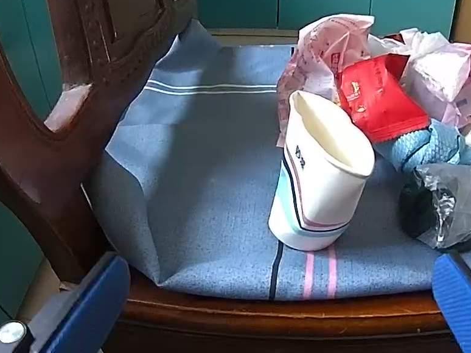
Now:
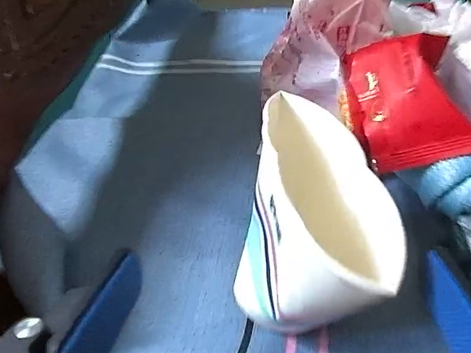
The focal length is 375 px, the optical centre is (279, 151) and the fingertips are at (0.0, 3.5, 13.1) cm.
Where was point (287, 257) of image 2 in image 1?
[309, 175]
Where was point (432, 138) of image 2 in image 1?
[396, 120]
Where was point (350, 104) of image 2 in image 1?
[341, 103]
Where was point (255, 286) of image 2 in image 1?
[285, 214]
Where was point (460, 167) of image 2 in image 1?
[417, 138]
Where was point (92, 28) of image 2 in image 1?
[148, 56]
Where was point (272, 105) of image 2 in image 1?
[294, 96]
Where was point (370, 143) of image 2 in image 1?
[357, 125]
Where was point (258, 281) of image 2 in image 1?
[287, 210]
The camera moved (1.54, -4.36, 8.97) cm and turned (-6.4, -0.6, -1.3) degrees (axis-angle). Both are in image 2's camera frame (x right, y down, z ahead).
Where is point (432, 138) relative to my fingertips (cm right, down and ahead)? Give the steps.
Same point in image 1: (396, 120)
Lens distortion: small
Corrected for the turn = (396, 120) rotated by (6.4, 0.6, 1.3) degrees = (403, 80)
Disparity in y = 80 - 138 = -58 px
Pixels from centre = 80 - 151 = -71 px
Depth = (focal length * move down - pixels from centre * move ahead) / disparity = (375 * (-4.36) - (-71) * 8.97) / (-58) = (-1635 - (-636.87)) / (-58) = -998.13 / (-58) = 17.2 cm
Right of the camera ~ 7.4 cm
Down from the camera ~ -0.7 cm
Offset = (right, down, depth) - fingertips = (7.4, -0.7, 17.2) - (0.0, 3.5, 13.1) = (7.4, -4.2, 4.1) cm
Between the fingers? no
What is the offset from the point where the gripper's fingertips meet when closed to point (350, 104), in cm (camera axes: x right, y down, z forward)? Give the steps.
Same point in image 1: (341, 103)
Lens distortion: small
Corrected for the turn = (341, 103) rotated by (6.4, 0.6, 1.3) degrees = (348, 61)
Disparity in y = 61 - 104 = -43 px
Pixels from centre = 61 - 151 = -90 px
Depth = (focal length * move down - pixels from centre * move ahead) / disparity = (375 * (-4.36) - (-90) * 8.97) / (-43) = (-1635 - (-807.3)) / (-43) = -827.7 / (-43) = 19.2 cm
Right of the camera = (x - centre x) * depth / focal length = (350 - 279) * 19.2 / 375 = 3.6 cm
Down from the camera = (y - centre y) * depth / focal length = (104 - 151) * 19.2 / 375 = -2.4 cm
Offset = (right, down, depth) - fingertips = (3.6, -2.4, 19.2) - (0.0, 3.5, 13.1) = (3.6, -5.9, 6.1) cm
Between the fingers? no
